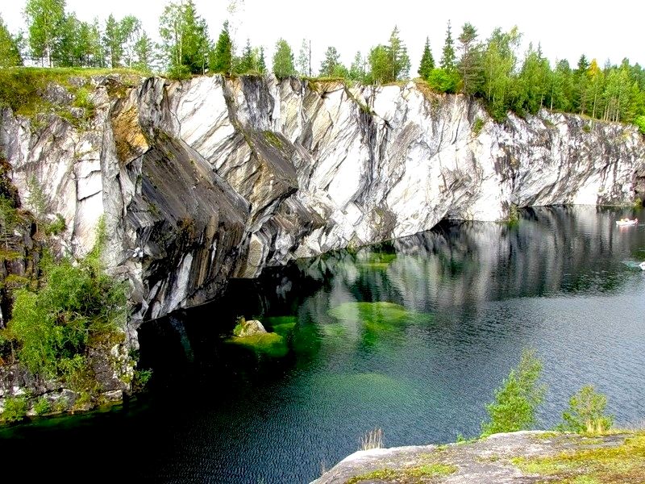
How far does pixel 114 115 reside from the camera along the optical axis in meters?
42.6

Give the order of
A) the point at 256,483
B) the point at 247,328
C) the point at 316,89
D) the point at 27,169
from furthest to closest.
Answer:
the point at 316,89 > the point at 247,328 > the point at 27,169 > the point at 256,483

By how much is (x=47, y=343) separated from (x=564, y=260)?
6023cm

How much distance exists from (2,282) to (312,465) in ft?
69.2

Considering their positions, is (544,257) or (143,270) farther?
(544,257)

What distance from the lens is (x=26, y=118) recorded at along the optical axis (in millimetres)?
38188

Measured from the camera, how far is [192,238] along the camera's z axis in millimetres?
46875

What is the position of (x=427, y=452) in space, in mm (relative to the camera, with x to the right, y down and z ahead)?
(2829, 5669, 14742)

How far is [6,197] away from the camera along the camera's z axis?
36312mm

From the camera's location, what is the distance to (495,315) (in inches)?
1954

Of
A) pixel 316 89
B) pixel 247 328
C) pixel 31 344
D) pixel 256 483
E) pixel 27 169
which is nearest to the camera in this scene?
pixel 256 483

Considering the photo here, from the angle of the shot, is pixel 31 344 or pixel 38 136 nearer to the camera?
pixel 31 344

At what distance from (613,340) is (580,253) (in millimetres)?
34234

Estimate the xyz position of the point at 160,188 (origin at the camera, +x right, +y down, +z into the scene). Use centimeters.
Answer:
(-1313, -435, 4453)

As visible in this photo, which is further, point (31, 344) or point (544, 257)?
point (544, 257)

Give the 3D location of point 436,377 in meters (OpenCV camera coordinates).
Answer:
(7.53, 8.91, 36.19)

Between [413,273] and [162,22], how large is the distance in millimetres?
39669

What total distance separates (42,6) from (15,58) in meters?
13.5

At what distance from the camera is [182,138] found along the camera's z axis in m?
51.9

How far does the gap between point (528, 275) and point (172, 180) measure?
4117 centimetres

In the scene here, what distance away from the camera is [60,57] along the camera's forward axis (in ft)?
182

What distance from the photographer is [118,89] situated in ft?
140

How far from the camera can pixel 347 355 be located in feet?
133
